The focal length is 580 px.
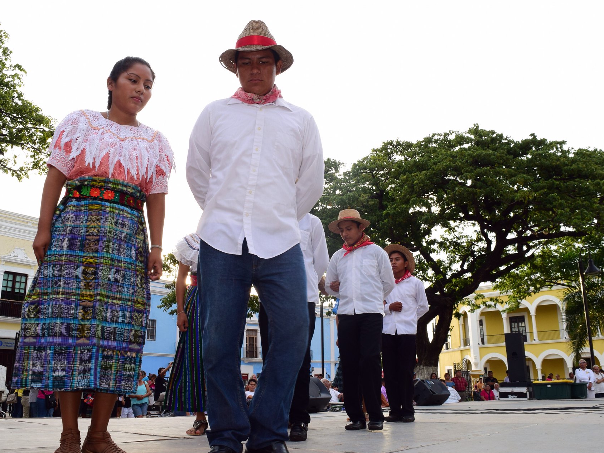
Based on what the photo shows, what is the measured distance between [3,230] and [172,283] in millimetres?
9372

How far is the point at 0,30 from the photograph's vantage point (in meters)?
13.4

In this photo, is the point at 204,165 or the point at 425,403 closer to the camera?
the point at 204,165

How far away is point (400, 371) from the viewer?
5829 mm

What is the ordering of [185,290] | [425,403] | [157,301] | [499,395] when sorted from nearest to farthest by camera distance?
[185,290] < [425,403] < [499,395] < [157,301]

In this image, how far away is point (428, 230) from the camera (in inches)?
807

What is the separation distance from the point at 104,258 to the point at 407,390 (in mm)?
3883

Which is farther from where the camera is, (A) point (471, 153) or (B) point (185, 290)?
(A) point (471, 153)

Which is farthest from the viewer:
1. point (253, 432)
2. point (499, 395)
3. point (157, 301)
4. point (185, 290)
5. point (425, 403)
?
point (157, 301)

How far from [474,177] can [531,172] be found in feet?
6.93

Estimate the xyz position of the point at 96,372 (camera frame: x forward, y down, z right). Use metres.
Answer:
(2.50, 0.63, -0.89)

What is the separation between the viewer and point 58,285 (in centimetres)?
254

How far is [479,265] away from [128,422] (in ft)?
58.9

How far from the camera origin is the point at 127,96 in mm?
2969

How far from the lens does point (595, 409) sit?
676 cm

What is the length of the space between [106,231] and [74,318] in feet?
1.35

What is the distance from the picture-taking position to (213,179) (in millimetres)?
2689

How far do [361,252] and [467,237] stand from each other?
17139mm

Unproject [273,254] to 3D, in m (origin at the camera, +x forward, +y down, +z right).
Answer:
(2.50, 0.12, -0.12)

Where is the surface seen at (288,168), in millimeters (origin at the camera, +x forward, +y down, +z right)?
(2743, -278, -63)

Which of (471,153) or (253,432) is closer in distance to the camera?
(253,432)

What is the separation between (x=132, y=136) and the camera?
2.91 meters

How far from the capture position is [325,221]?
65.3 feet
